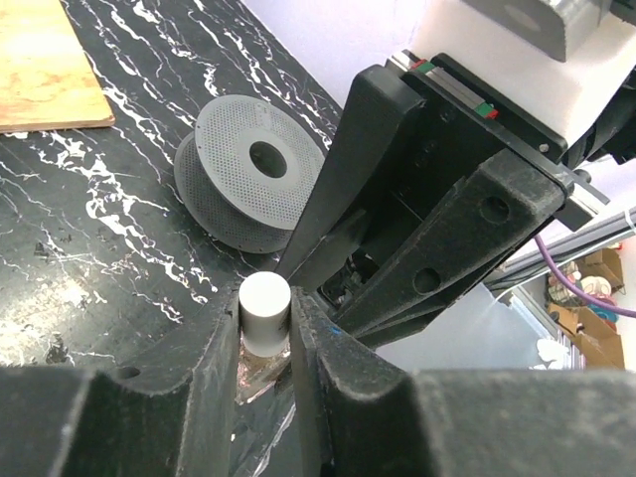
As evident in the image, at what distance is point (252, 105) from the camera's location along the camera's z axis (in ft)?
1.83

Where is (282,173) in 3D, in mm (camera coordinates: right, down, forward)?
(-46, -82, 544)

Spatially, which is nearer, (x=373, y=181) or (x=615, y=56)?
(x=615, y=56)

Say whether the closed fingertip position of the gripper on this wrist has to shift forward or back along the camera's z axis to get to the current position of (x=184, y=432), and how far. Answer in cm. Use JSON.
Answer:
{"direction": "back", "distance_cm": 9.7}

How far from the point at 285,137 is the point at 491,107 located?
0.46m

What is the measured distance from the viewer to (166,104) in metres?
0.56

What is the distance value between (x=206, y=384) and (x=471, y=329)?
756 mm

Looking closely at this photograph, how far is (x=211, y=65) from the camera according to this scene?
25.69 inches

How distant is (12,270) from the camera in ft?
1.15

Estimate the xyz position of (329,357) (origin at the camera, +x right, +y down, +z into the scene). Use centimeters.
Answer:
(0.2, 2.3, 8.5)

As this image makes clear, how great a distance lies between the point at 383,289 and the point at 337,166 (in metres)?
0.05

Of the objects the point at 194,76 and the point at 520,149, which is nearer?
the point at 520,149

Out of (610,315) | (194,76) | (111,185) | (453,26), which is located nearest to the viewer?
(453,26)

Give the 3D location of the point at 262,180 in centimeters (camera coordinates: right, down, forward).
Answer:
(-6.7, -6.9, 50.7)

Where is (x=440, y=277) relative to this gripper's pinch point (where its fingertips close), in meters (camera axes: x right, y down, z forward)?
(0.058, -0.006, -0.005)

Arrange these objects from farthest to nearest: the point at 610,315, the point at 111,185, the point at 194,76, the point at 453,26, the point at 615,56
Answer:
the point at 610,315
the point at 194,76
the point at 111,185
the point at 453,26
the point at 615,56

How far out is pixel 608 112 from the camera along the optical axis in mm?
187

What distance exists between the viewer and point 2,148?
0.39 metres

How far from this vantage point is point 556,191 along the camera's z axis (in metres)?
0.12

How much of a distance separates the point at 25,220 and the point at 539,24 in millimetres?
425

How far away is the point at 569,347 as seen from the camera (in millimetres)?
944

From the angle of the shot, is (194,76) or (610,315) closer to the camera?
(194,76)

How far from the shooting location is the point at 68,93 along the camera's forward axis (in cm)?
45.4

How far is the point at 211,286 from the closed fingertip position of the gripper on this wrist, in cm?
34.3

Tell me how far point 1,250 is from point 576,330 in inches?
115.16

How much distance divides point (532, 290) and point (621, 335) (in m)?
0.62

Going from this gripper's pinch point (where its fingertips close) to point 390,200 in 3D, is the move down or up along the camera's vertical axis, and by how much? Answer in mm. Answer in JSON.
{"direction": "up", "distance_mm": 34}
